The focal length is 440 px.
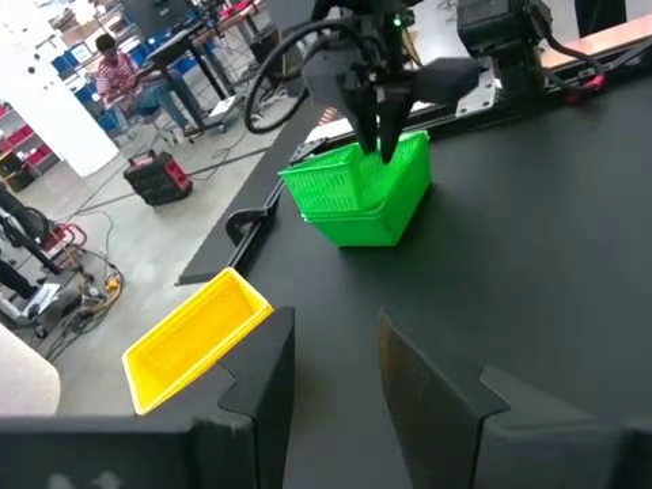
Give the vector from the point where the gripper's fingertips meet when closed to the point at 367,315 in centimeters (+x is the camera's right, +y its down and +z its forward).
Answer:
(4.1, 5.6, 36.7)

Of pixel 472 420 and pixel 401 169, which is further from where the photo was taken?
pixel 401 169

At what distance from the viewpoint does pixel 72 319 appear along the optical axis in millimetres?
2941

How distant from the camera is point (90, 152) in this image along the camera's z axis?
5.086 meters

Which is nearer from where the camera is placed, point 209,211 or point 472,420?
point 472,420

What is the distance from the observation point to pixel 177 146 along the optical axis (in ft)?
16.701

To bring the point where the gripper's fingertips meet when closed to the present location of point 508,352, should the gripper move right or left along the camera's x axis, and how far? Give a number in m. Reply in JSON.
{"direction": "right", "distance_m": 0.149}

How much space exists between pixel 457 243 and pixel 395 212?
0.077 m

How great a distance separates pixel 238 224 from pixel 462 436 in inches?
27.25

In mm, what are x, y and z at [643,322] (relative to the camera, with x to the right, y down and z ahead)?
(241, 60, 347)

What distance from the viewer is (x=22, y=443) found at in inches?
1.33

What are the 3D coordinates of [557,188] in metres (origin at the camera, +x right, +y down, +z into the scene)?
(0.251, -0.061, 0.495)

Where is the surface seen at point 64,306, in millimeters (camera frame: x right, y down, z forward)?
(-1926, 455, 3097)

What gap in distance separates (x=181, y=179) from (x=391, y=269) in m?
3.536

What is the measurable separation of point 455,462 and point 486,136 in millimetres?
639

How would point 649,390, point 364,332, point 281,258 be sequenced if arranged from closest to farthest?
point 649,390
point 364,332
point 281,258

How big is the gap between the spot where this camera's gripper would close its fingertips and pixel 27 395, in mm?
260

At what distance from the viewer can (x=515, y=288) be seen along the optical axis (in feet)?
1.381

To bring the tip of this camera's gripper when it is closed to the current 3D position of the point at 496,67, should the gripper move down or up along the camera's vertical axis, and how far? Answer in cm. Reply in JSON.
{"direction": "up", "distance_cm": 24.8}

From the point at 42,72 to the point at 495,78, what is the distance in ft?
18.206

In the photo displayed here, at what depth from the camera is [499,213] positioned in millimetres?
504

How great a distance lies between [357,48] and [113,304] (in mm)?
2920

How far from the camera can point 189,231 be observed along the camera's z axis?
3.225 metres

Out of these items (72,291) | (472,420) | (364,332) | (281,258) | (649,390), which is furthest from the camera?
(72,291)

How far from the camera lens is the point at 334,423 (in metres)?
0.405

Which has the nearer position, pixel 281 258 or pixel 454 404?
pixel 454 404

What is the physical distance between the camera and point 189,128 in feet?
16.087
